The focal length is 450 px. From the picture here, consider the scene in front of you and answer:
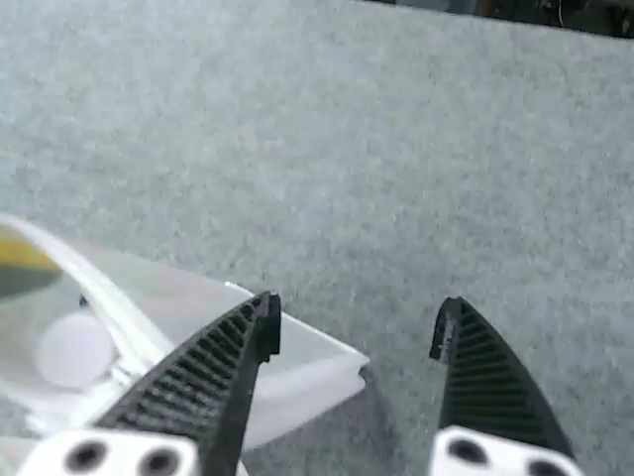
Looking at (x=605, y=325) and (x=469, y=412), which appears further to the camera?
(x=605, y=325)

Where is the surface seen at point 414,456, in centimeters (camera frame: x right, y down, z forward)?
(6.2, 13.3, 26.8)

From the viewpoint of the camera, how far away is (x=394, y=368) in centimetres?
29.3

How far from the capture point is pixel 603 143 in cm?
34.3

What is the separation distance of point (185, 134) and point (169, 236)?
0.104 m

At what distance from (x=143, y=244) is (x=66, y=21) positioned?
12.95 inches

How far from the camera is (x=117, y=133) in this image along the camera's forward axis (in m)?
0.422

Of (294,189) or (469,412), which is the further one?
(294,189)

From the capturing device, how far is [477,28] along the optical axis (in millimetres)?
418

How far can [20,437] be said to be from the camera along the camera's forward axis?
11.72 inches

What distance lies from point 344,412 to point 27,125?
1.325 ft

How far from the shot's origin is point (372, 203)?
34.9 cm

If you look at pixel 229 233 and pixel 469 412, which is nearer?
pixel 469 412

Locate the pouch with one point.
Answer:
(179, 308)

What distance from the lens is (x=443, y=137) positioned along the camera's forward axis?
0.368m

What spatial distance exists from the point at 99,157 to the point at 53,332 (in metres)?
0.168

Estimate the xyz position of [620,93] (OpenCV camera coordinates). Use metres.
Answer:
(0.250, -0.112, 0.362)

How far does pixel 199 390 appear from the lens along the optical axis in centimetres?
9.2
